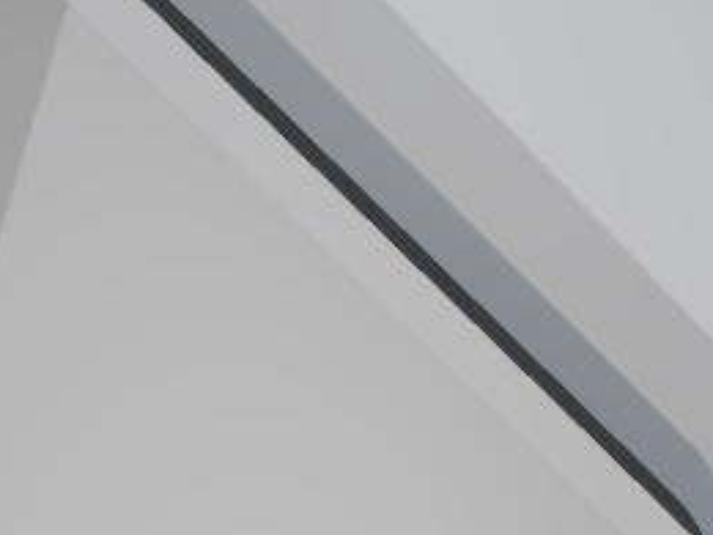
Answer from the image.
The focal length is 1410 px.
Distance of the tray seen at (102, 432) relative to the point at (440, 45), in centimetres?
Straight line: 7.7 cm.
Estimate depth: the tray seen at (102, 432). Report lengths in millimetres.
Its depth is about 215 mm.
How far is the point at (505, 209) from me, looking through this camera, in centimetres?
20.8 cm, roughly.
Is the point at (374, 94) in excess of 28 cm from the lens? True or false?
false
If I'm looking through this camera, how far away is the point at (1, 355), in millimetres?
That's 212 mm.
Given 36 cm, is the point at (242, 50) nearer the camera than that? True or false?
true
